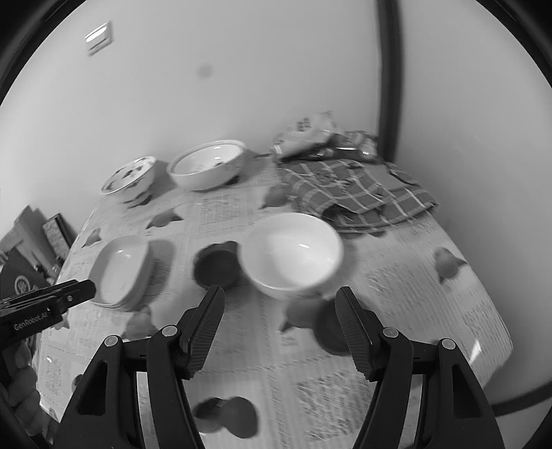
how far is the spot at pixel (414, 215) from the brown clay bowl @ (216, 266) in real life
That's roughly 341 mm.
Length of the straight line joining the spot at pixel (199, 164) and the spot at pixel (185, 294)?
Approximately 385 mm.
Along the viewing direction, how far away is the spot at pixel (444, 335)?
It's roughly 196 mm from the lens.
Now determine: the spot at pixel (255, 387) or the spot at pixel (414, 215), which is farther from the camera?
the spot at pixel (414, 215)
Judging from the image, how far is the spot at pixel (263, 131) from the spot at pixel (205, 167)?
About 194 mm apart.
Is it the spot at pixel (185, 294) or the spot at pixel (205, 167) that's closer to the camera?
The closer one is the spot at pixel (185, 294).
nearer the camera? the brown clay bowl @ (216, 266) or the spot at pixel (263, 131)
That would be the brown clay bowl @ (216, 266).
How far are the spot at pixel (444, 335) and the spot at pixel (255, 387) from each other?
approx 247 mm
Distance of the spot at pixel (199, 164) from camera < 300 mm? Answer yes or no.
no
